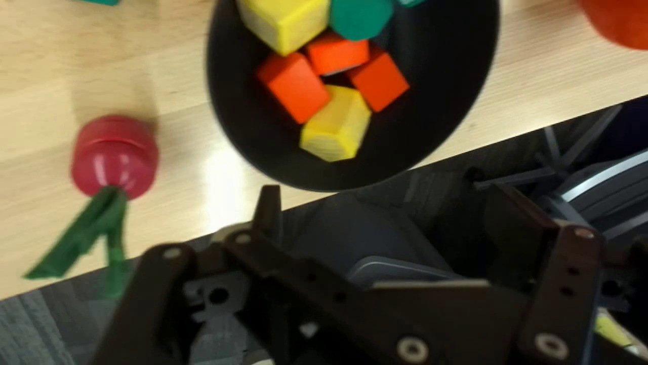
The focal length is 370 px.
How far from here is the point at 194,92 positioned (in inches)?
10.30

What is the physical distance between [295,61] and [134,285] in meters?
0.17

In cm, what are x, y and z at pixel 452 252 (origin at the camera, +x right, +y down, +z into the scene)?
(69.8, 37.2, 203.4)

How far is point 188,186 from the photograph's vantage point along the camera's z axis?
1.012 ft

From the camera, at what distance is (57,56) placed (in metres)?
0.23

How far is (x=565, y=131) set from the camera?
1632 mm

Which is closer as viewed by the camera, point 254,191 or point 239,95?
point 239,95

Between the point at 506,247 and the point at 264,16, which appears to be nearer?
the point at 506,247

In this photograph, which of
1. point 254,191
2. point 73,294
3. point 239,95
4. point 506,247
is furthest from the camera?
point 73,294

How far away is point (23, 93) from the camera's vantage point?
0.24 meters

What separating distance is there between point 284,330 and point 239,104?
17.1cm

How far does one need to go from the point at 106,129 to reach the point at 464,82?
9.08 inches

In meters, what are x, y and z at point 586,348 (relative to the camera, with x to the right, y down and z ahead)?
(0.048, 0.030, 0.068)

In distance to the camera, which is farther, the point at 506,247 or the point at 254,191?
the point at 254,191

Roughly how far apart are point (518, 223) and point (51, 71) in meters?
0.27

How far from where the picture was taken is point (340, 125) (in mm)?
242

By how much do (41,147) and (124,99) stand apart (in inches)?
2.74

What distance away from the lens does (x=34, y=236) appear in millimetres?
302

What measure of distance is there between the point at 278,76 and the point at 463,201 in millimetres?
1735

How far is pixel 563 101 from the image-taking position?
13.92 inches

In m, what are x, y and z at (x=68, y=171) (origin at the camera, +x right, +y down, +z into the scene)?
(-0.190, -0.010, 0.275)

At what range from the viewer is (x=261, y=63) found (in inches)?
9.83

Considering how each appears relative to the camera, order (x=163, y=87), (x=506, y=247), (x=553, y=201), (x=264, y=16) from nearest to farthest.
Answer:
(x=506, y=247) < (x=264, y=16) < (x=163, y=87) < (x=553, y=201)
